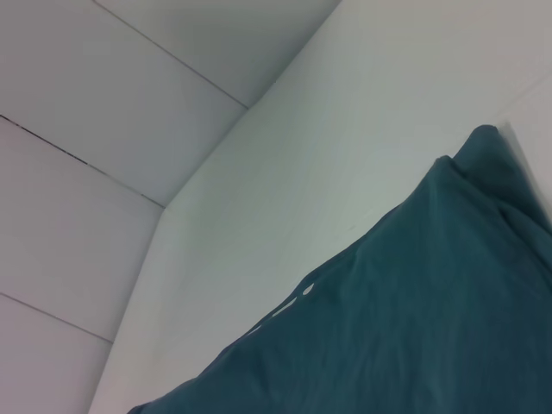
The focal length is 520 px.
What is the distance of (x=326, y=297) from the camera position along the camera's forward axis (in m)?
0.459

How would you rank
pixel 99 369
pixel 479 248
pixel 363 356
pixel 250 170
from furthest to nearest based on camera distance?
pixel 99 369, pixel 250 170, pixel 363 356, pixel 479 248

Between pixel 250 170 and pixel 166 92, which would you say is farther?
pixel 166 92

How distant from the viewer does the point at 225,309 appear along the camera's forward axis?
0.643 meters

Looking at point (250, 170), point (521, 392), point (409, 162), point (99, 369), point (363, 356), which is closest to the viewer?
point (521, 392)

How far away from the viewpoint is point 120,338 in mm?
1029

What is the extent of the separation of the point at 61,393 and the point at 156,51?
66.0cm

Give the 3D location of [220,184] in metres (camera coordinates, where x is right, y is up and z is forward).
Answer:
(-0.115, 0.046, 0.983)

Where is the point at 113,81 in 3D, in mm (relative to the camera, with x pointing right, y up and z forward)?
(-339, 257, 1062)

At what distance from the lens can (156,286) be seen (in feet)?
3.265

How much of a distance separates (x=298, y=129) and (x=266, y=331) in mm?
339

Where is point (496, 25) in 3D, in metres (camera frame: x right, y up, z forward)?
(0.185, 0.158, 0.456)

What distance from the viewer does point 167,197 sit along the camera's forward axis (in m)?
1.298

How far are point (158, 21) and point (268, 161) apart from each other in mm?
374

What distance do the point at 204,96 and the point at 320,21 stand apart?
28.2 cm

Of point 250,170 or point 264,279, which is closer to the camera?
point 264,279

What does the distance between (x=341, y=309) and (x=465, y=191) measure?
0.146m

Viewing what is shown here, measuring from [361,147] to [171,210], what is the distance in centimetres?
77.7

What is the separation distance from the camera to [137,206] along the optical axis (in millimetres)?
1280

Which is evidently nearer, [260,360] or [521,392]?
[521,392]

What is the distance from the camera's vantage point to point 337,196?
1.779 feet

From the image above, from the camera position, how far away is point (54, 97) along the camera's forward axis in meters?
1.098

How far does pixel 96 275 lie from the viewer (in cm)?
112.5
